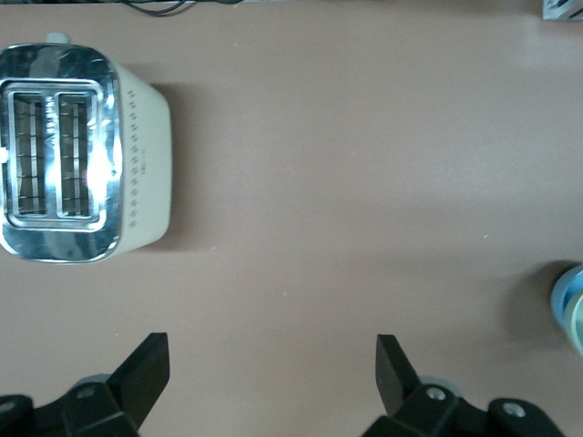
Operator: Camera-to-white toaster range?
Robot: 17.1 in
